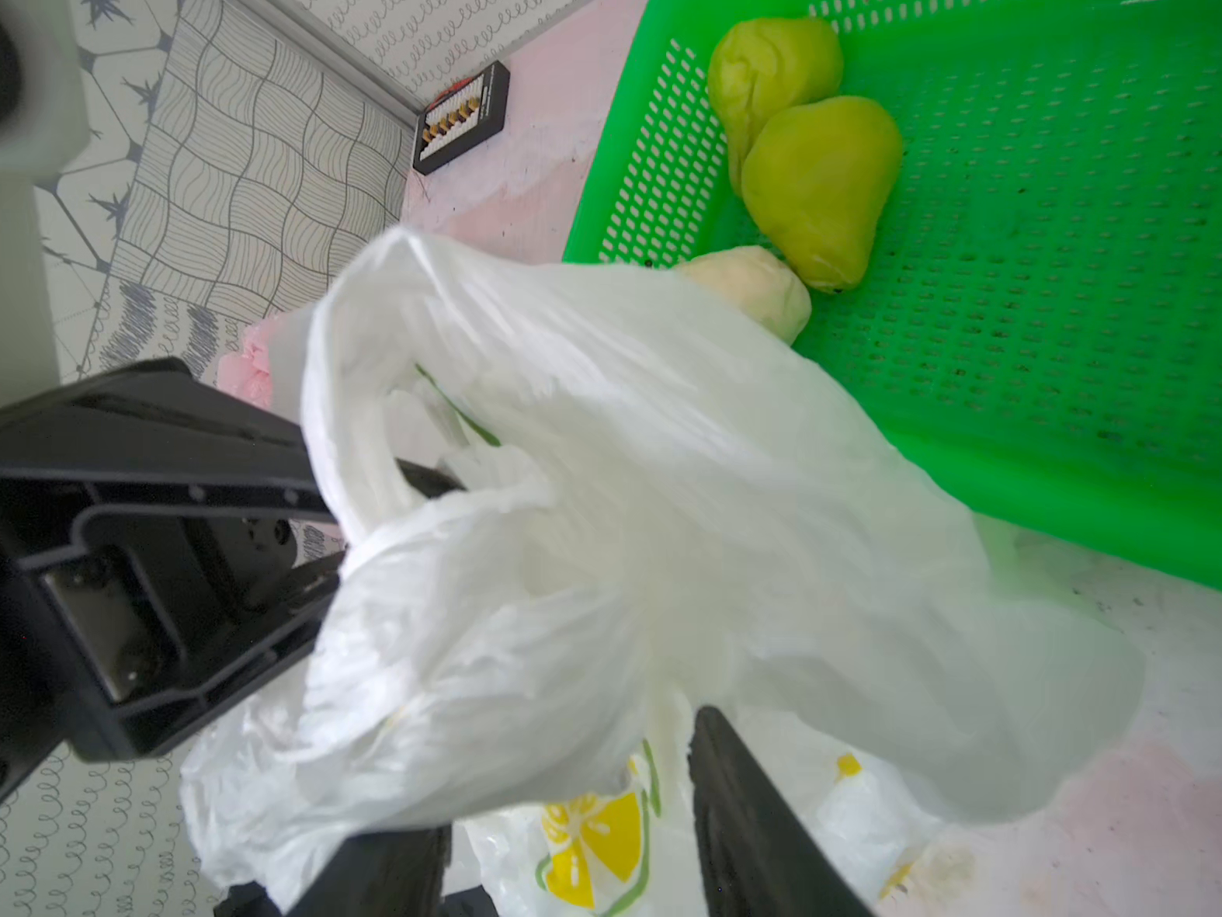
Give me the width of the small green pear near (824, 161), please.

Best guess: 70 mm.

